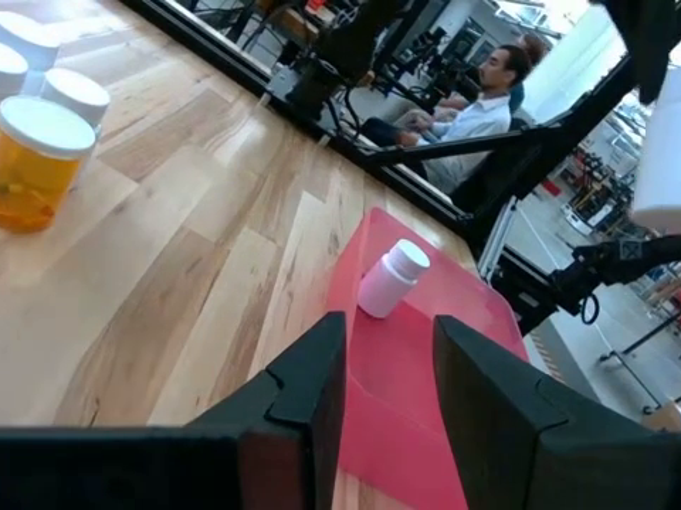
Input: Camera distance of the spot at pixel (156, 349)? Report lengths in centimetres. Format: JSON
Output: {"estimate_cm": 27.4}
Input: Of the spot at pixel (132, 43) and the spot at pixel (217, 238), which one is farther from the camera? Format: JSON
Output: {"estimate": "spot at pixel (132, 43)"}
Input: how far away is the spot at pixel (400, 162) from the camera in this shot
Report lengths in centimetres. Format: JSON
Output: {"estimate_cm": 76.8}
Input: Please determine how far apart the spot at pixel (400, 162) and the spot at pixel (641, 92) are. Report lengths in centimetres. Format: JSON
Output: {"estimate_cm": 55.1}
